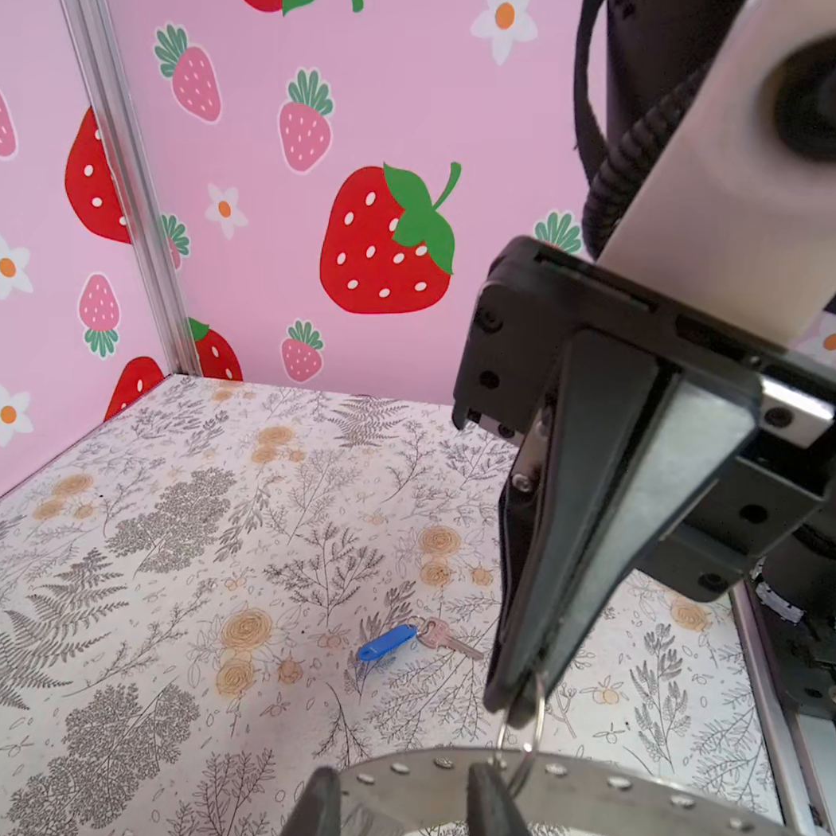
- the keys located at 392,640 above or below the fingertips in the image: above
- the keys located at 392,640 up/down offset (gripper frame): down by 7in
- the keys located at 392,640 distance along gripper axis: 10in
